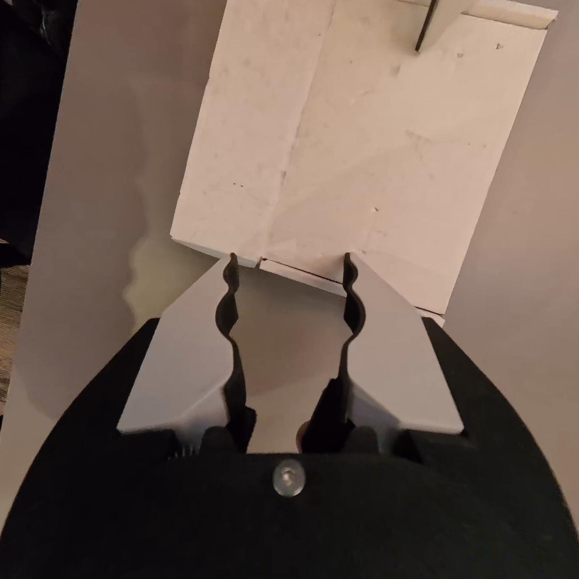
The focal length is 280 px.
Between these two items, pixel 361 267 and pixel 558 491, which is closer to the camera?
pixel 558 491

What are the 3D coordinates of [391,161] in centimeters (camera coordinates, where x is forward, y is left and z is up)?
(14.5, -5.4, 6.8)

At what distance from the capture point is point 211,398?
0.221 feet

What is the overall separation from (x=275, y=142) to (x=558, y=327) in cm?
22.3

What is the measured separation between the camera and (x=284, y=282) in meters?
0.210

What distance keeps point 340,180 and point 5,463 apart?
0.360 metres

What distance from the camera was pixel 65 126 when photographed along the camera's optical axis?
0.706 feet

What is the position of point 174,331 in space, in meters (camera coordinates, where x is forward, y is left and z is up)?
(0.086, 0.035, -0.012)

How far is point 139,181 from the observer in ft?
0.701

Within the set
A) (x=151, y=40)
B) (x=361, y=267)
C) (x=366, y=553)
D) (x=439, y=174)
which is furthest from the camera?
(x=151, y=40)

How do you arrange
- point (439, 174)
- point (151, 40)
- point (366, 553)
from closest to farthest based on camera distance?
point (366, 553) → point (439, 174) → point (151, 40)

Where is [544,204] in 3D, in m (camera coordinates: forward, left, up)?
(0.184, -0.170, 0.057)

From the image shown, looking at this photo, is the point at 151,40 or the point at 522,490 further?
the point at 151,40

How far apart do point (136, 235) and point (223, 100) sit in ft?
0.410

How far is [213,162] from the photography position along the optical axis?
0.151 metres

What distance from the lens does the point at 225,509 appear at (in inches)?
1.83

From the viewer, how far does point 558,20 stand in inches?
6.76

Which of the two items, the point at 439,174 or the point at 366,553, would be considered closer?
the point at 366,553

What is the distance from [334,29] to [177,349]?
0.563ft

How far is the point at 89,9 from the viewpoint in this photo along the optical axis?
8.03 inches

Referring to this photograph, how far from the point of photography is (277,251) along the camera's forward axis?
156 mm

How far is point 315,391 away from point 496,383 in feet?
0.422

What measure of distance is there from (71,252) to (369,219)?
0.755ft
